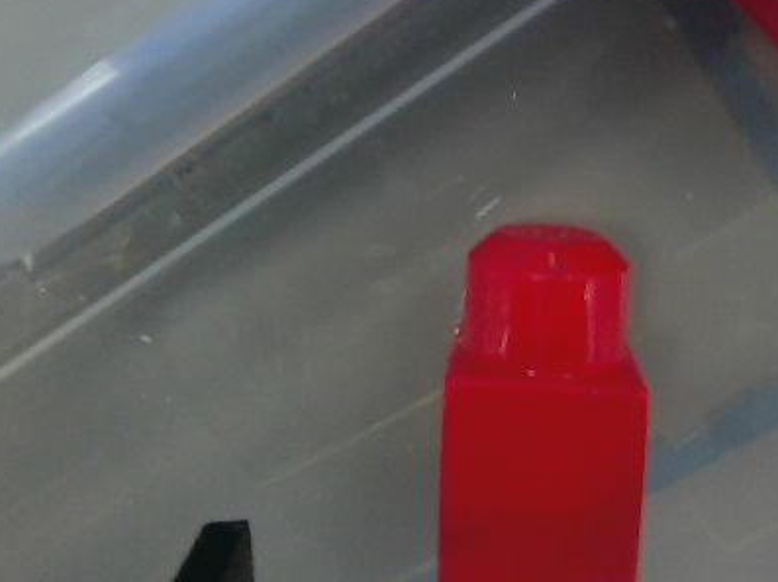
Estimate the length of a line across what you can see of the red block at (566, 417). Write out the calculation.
Physical size ≈ 3.1 cm
Opposite edges: (441, 408), (648, 423)
Apparent size = √((648 - 441)² + (423 - 408)²) = 208 px
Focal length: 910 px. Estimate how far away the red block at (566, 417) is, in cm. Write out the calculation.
Distance = focal length · physical size / apparent size = 910 · 3.1 / 208 = 13.6 cm
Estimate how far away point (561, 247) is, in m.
0.143
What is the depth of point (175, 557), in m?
0.185
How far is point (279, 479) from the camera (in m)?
0.181
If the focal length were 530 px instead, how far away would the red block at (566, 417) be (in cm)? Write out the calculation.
Distance = focal length · physical size / apparent size = 530 · 3.1 / 208 = 7.9 cm
